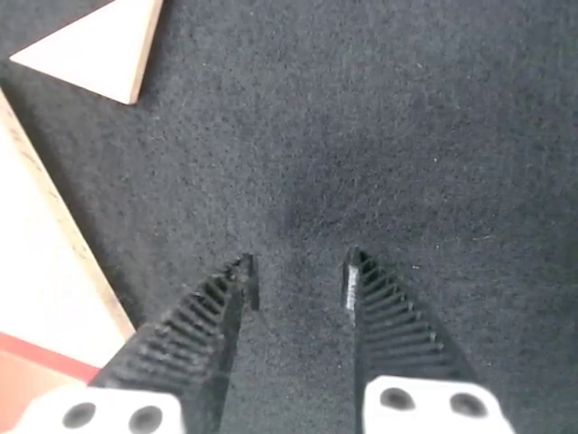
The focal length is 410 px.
the point at [327, 197] camera depth	12.7 centimetres
the tray at [36, 281] depth	13.3 centimetres
sensor-to-plain wooden triangle at [95, 46] distance	11.2 centimetres
the point at [188, 174] distance from viewpoint	12.8 centimetres
direct distance the point at [327, 197]–the plain wooden triangle at [95, 46]	7.8 centimetres
the point at [560, 406] distance to camera	14.2 centimetres
the point at [117, 205] z distance from camera	13.2 centimetres
